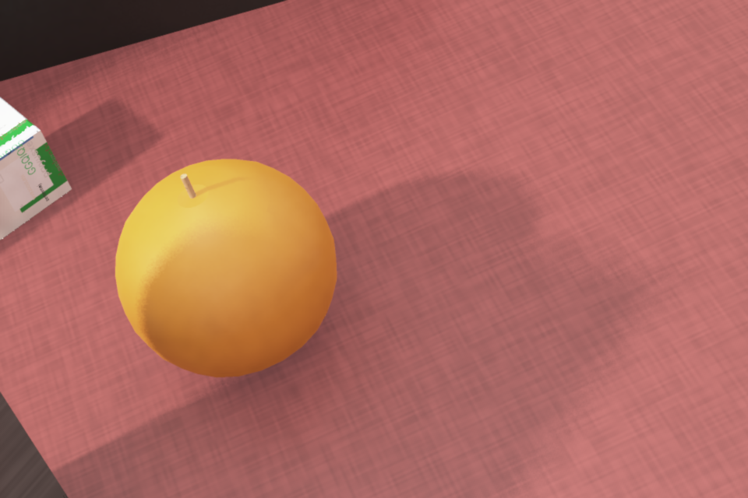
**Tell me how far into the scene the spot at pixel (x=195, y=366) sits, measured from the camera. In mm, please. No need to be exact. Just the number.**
666

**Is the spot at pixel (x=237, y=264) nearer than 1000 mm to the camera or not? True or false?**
true

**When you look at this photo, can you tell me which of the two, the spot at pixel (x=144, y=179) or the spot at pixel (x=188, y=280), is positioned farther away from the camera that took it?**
spot at pixel (x=144, y=179)

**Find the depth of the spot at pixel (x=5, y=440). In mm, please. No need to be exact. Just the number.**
593

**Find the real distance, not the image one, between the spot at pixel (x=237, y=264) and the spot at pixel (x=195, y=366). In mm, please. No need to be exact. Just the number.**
48

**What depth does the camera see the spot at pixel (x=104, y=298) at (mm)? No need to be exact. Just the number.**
748

